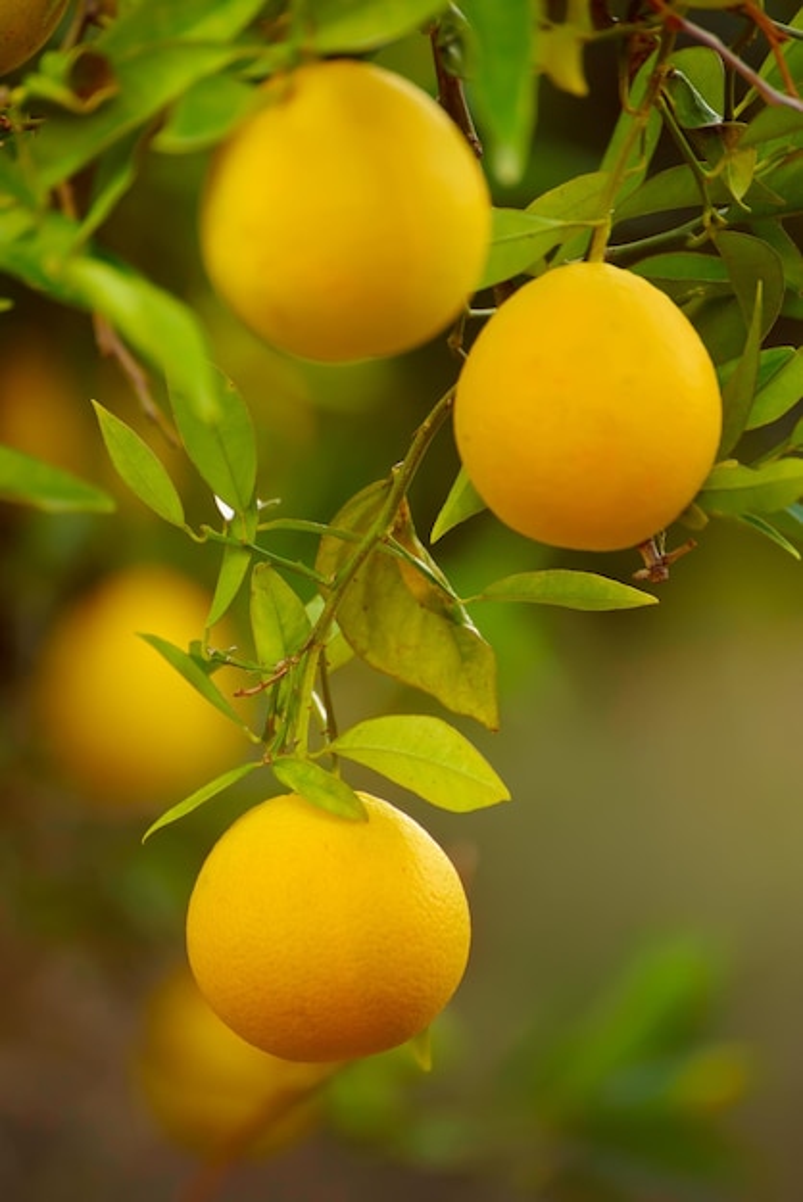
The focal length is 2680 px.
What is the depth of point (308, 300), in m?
0.62
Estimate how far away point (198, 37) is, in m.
0.61
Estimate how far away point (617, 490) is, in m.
0.69
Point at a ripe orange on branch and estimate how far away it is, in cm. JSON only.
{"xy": [346, 214], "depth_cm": 61.3}
